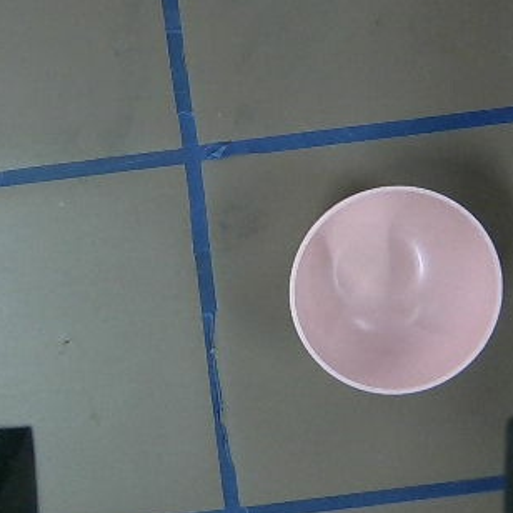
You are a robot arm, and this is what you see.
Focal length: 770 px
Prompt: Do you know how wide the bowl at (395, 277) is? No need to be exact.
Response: about 12 cm

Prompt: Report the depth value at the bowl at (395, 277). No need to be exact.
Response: about 49 cm

